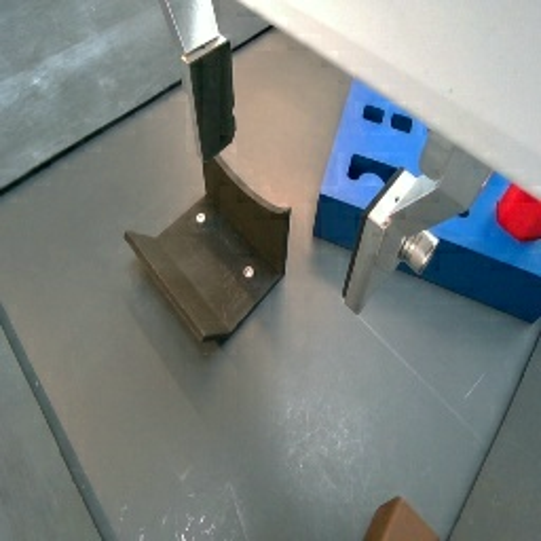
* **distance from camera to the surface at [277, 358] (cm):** 30.3
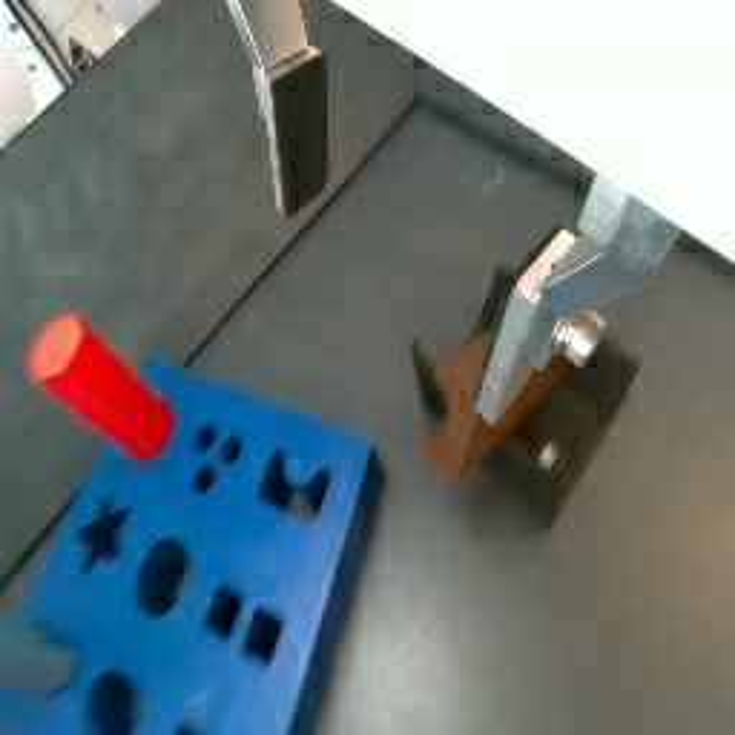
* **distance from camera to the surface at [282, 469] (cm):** 35.5
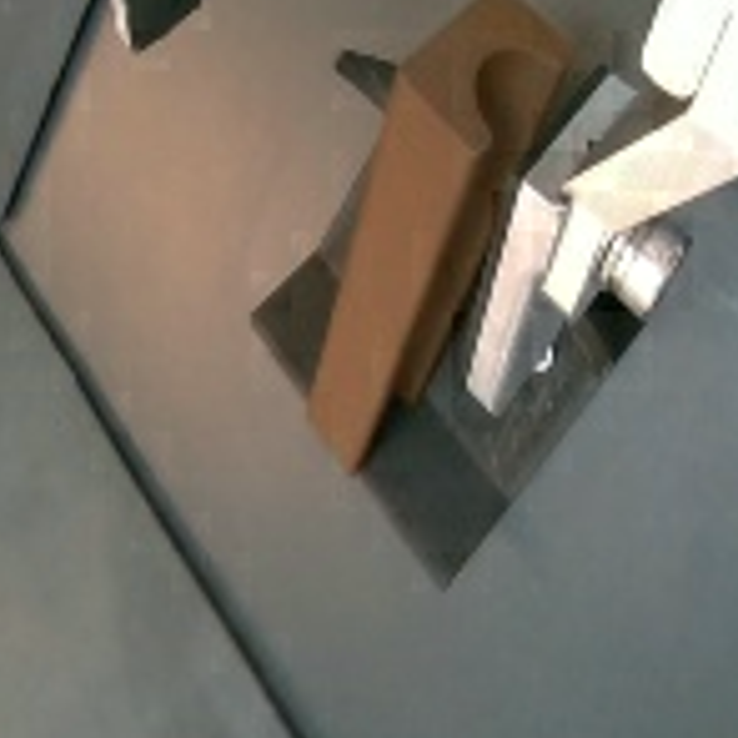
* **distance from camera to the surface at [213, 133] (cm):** 38.5
